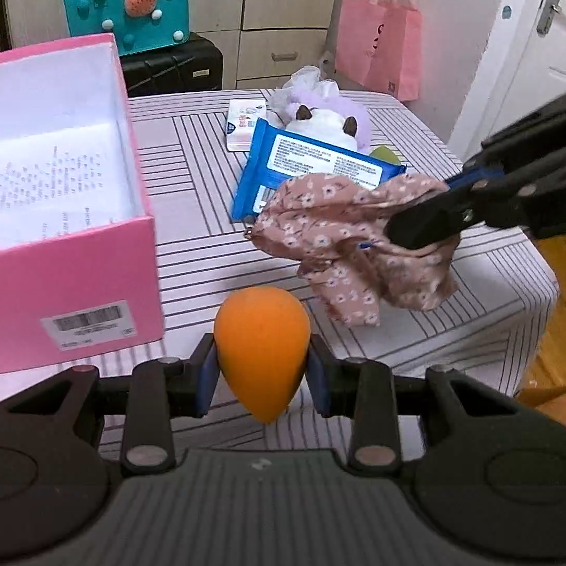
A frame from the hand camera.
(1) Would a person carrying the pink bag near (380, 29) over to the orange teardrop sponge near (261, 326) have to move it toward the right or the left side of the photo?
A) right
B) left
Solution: B)
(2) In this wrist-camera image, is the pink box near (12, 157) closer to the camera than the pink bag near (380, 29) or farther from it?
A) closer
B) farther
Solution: A)
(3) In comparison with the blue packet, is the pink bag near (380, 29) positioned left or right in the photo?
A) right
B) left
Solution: A)
